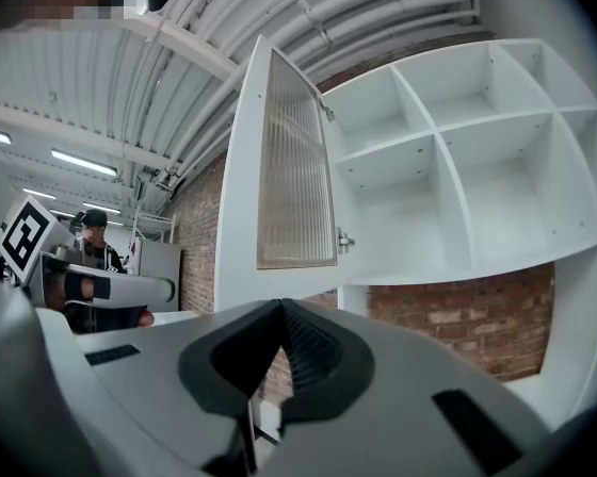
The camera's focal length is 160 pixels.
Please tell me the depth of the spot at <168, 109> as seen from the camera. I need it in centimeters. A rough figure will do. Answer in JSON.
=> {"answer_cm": 112}
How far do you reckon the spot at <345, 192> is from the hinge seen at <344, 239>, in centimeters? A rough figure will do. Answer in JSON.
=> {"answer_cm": 16}
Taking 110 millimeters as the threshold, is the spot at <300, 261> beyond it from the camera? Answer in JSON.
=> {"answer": true}
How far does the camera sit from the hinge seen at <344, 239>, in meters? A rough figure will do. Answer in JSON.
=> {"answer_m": 0.37}
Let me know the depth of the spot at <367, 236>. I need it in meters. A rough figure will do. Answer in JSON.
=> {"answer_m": 0.55}
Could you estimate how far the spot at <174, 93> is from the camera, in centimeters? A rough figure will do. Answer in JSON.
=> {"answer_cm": 96}
